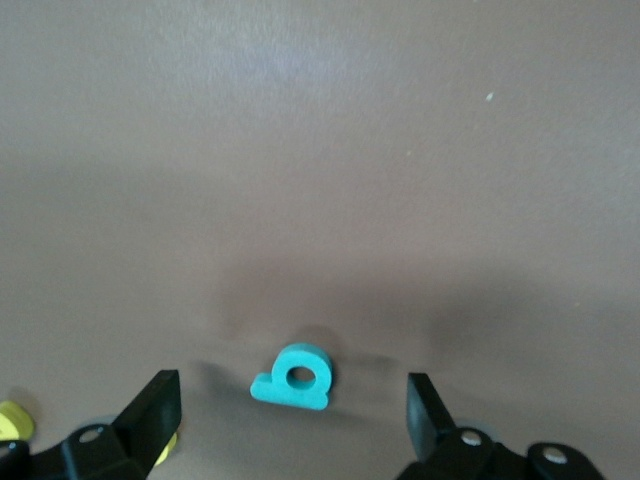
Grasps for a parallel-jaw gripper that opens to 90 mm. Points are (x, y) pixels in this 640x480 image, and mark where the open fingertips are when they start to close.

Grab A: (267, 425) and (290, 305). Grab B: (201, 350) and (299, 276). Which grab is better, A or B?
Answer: A

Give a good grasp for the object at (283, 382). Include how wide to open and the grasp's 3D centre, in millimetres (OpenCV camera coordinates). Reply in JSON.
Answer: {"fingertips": [[292, 421], [295, 317]], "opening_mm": 46, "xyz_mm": [-12, 54, 160]}

